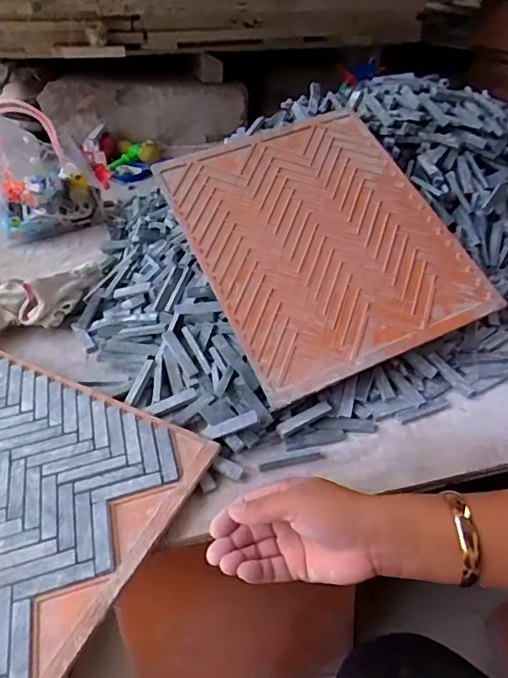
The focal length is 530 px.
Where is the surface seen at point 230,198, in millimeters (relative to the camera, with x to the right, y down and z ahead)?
(-30, -180, 675)

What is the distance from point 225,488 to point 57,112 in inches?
39.76

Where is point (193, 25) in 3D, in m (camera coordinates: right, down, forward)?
(-0.137, -0.715, 1.192)

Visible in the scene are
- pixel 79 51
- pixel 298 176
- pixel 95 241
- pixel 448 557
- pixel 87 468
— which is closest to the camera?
pixel 448 557

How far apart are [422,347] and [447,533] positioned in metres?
0.277

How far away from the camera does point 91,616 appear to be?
1.362 feet

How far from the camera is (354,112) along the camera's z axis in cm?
77.3

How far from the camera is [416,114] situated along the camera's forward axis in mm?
752

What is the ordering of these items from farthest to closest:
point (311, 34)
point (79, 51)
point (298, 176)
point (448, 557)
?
point (311, 34), point (79, 51), point (298, 176), point (448, 557)

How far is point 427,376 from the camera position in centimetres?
60.1

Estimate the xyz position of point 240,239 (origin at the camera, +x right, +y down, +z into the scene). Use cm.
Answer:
(-1.6, -12.1, 64.1)

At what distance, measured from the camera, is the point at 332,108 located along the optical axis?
31.54 inches

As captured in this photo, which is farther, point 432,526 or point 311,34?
point 311,34

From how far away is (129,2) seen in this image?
0.997 m

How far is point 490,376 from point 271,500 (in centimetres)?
34.0

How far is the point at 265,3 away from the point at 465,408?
0.958m

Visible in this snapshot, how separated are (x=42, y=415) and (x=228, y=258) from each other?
0.877 feet

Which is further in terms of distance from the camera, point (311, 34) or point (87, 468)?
point (311, 34)

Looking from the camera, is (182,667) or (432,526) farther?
(182,667)

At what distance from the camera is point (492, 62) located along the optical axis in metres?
1.035

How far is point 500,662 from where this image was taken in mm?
781

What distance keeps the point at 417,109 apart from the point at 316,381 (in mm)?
454

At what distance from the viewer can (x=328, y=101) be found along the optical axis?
822 mm
